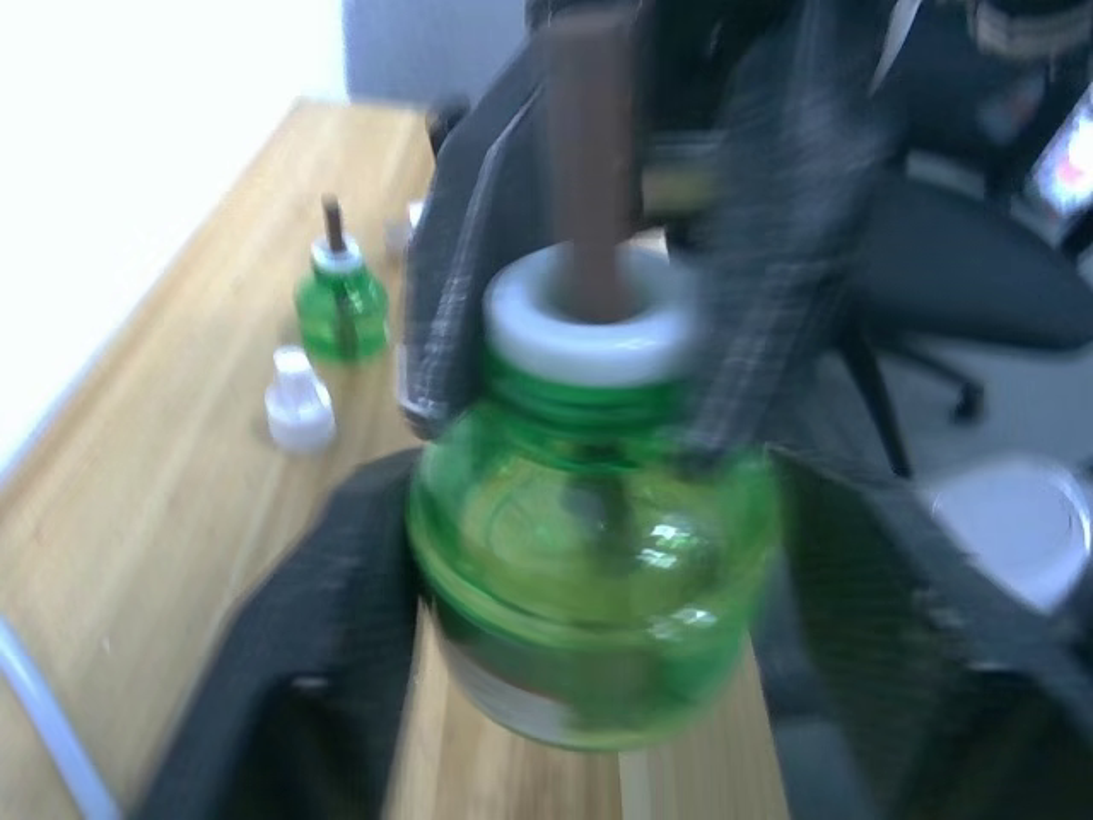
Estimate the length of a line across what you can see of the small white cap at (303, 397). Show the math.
True size ≈ 2.9 cm
Opposite edges: (266, 402), (328, 395)
Size in the image = √((328 - 266)² + (402 - 395)²) = 62 px
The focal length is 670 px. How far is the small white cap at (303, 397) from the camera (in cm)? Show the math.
Distance = focal length · true size / size in the image = 670 · 2.9 / 62 = 31.3 cm
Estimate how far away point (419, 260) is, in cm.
7.4
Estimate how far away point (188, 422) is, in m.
0.33
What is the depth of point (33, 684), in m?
0.24
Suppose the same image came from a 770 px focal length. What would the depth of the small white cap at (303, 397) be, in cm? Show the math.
Distance = focal length · true size / size in the image = 770 · 2.9 / 62 = 36.0 cm
